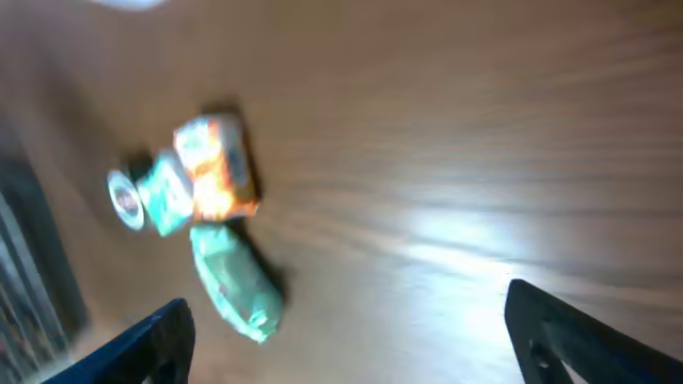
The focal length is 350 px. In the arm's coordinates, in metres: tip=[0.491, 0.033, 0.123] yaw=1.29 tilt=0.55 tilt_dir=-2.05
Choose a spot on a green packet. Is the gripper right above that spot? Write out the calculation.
Green packet: at (245, 297)
Spot straight below the gripper: (454, 189)
Gap right in the image ~ -0.157 m
Gap up in the image ~ -0.118 m
Image right, in the arm's axes = (cos(yaw), sin(yaw)) = (cos(1.29), sin(1.29)) = (0.277, 0.961)
Image up, in the arm's axes = (-sin(yaw), cos(yaw)) = (-0.961, 0.277)
Move = gap right * image right + gap up * image up = -0.157 * (0.277, 0.961) + (-0.118) * (-0.961, 0.277) = (0.070, -0.184) m
Target = tip + move = (0.491, 0.033) + (0.070, -0.184) = (0.561, -0.151) m
Distance to move = sqrt(0.070**2 + (-0.184)**2) = 0.197 m
Lined up (within 0.02 m)? 0.197 >= 0.02, so no
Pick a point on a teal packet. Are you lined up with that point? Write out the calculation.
Teal packet: at (164, 186)
Spot straight below the gripper: (454, 189)
Gap right in the image ~ -0.237 m
Gap up in the image ~ -0.030 m
Image right, in the arm's axes = (cos(yaw), sin(yaw)) = (cos(1.29), sin(1.29)) = (0.277, 0.961)
Image up, in the arm's axes = (-sin(yaw), cos(yaw)) = (-0.961, 0.277)
Move = gap right * image right + gap up * image up = -0.237 * (0.277, 0.961) + (-0.030) * (-0.961, 0.277) = (-0.037, -0.236) m
Target = tip + move = (0.491, 0.033) + (-0.037, -0.236) = (0.454, -0.203) m
Distance to move = sqrt((-0.037)**2 + (-0.236)**2) = 0.239 m
Lined up (within 0.02 m)? 0.239 >= 0.02, so no
